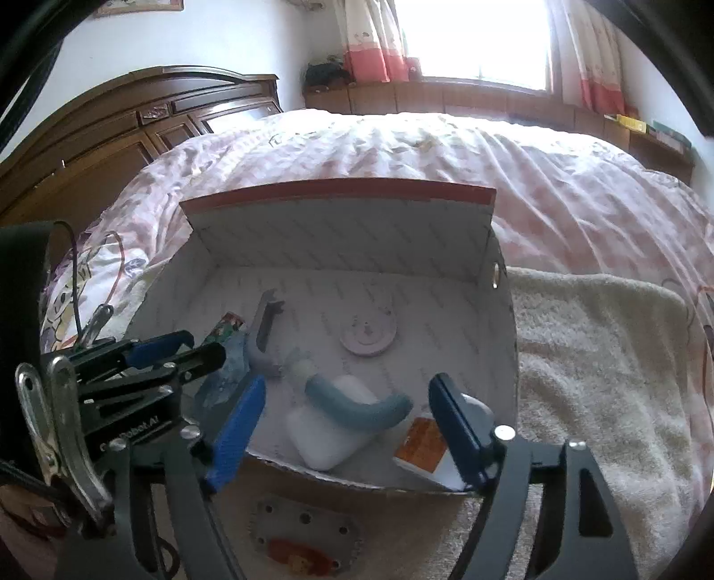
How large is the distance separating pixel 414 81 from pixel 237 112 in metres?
1.36

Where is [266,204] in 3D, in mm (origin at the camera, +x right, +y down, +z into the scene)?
(-63, -81, 203)

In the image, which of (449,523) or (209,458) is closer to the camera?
(209,458)

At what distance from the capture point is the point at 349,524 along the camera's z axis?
0.12 m

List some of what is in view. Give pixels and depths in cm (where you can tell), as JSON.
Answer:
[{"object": "orange-labelled packet", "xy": [421, 442], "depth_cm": 11.1}, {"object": "blue curved tube", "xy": [357, 411], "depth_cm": 13.4}, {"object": "pale round disc", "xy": [367, 335], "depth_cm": 19.4}, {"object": "cream towel", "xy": [593, 357]}, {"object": "round metal plate", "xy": [303, 531], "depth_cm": 11.5}, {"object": "white bottle", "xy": [330, 433], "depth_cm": 13.7}]

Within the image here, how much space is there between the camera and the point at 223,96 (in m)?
1.08

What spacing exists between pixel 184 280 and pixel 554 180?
48.3 cm

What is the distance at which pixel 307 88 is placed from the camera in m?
1.78

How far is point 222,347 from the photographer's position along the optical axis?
168mm

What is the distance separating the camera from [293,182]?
0.18 meters

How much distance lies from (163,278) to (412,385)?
0.24 metres

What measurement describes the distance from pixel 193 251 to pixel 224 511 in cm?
24.3

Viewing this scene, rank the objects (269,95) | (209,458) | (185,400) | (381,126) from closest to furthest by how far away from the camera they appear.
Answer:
1. (209,458)
2. (185,400)
3. (381,126)
4. (269,95)

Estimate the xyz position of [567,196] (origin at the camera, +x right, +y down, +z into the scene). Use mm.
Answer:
(289, -142, 245)

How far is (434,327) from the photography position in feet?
0.62

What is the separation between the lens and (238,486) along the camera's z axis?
0.463ft

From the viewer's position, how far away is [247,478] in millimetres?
145

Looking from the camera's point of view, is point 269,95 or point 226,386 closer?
point 226,386
